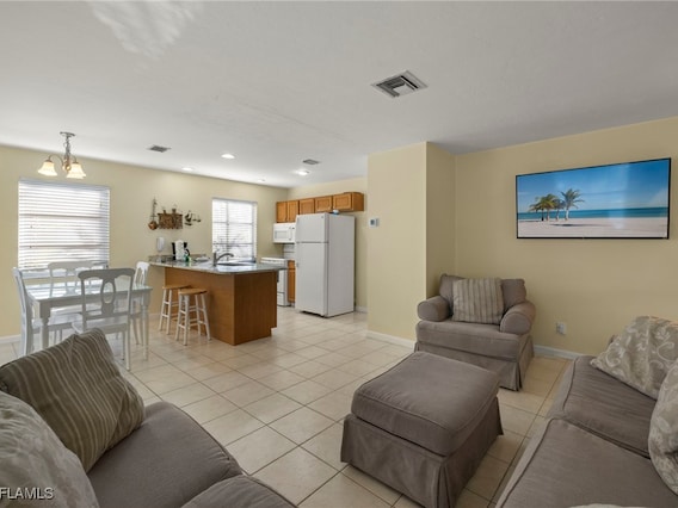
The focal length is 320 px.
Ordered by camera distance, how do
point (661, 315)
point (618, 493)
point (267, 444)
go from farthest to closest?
1. point (661, 315)
2. point (267, 444)
3. point (618, 493)

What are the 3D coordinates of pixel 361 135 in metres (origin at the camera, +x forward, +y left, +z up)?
(3.57, -0.25, 1.33)

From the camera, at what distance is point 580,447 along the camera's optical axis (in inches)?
49.9

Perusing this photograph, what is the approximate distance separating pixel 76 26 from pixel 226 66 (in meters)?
0.79

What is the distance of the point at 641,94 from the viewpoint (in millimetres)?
2472

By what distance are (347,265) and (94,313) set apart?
3.65 m

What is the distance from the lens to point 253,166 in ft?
17.1

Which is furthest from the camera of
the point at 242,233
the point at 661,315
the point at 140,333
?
the point at 242,233

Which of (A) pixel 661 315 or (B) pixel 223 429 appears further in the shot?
(A) pixel 661 315

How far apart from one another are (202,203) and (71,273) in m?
2.24

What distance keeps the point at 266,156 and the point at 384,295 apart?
255 centimetres

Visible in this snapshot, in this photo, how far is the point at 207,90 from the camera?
8.55ft

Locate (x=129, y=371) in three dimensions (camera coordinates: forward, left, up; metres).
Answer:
(3.30, 2.09, -1.18)

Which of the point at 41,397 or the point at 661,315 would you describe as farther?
the point at 661,315

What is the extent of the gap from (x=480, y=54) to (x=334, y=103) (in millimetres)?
1210

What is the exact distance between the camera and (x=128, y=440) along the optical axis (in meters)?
1.36

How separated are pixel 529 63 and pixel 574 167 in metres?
1.89

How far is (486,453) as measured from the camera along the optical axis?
76.7 inches

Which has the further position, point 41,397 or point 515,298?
point 515,298

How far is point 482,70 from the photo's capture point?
2208 millimetres

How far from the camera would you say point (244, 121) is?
3244 millimetres

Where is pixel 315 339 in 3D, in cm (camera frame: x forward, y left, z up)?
(430, 30, -114)

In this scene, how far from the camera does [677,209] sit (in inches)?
113
